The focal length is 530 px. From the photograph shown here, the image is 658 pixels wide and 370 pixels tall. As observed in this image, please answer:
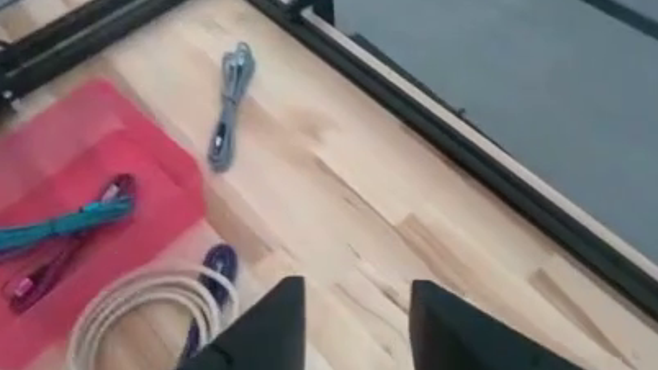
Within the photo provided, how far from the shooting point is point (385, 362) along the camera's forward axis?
43.9 cm

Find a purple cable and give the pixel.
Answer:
(223,257)

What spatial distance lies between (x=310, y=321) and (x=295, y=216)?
0.11 metres

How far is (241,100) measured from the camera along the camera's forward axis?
0.61 metres

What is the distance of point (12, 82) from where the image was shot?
0.63m

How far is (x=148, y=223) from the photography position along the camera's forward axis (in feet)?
1.57

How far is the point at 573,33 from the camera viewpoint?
190.2 centimetres

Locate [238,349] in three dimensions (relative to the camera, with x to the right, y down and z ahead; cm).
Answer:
(-1.2, 2.3, 7.2)

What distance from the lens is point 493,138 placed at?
1670 mm

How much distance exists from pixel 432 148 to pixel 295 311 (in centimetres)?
48.6

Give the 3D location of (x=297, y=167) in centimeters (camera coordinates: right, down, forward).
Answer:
(-3.4, -1.7, 55.5)

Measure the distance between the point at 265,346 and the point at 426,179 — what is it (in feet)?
1.56

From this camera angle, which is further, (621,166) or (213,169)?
(621,166)

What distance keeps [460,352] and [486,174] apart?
18.33 inches

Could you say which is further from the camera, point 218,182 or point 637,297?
point 218,182

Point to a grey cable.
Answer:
(229, 105)

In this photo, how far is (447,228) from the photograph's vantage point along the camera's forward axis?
0.51m

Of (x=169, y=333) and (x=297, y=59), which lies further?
(x=297, y=59)

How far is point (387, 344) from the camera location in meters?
0.45
